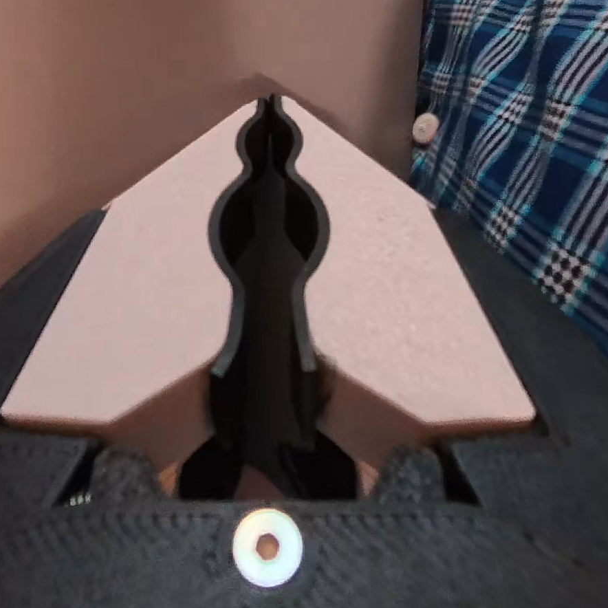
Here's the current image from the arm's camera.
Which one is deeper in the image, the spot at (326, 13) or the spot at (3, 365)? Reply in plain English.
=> The spot at (326, 13) is further away.
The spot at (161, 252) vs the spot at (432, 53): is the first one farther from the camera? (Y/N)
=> N
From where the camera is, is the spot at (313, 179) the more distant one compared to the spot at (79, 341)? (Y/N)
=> Y
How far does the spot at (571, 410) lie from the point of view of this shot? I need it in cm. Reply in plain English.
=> Roughly 7.2 centimeters.
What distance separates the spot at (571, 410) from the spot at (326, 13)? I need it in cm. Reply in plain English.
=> That's roughly 13.7 centimeters.
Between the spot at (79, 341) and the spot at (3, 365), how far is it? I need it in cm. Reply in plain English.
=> 0.9 centimeters
